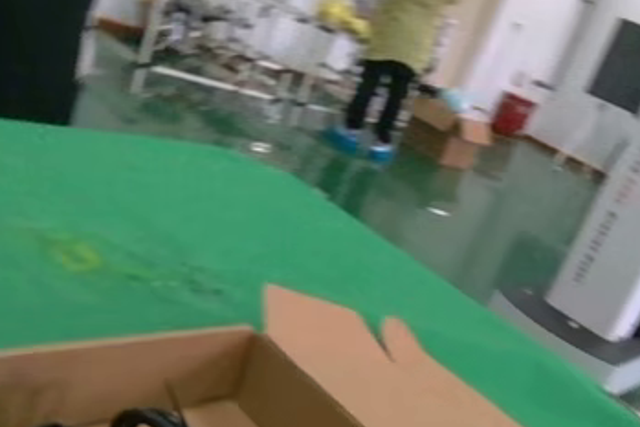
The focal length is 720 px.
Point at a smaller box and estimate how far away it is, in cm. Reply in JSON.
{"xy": [444, 136], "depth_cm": 573.5}
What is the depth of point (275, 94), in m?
5.134
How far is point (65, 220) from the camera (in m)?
0.610
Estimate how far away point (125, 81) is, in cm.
441.1
